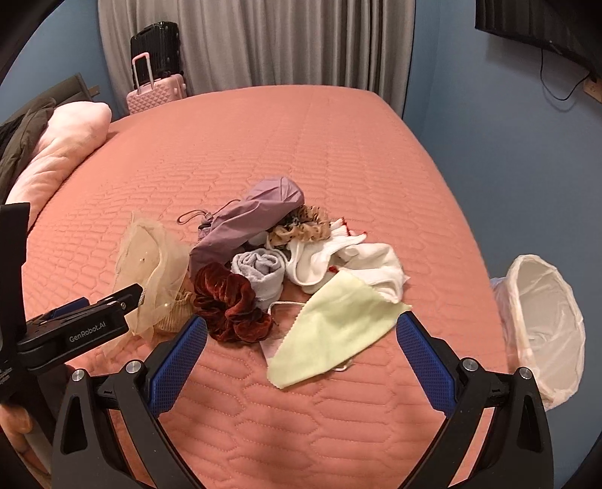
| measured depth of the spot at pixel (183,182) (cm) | 36 |
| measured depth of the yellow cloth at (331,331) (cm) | 19 |
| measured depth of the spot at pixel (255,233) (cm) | 21 |
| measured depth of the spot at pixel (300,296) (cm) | 22 |
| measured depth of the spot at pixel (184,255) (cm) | 20 |
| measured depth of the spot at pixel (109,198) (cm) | 37 |
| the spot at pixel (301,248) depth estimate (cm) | 21 |
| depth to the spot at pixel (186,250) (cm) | 20 |
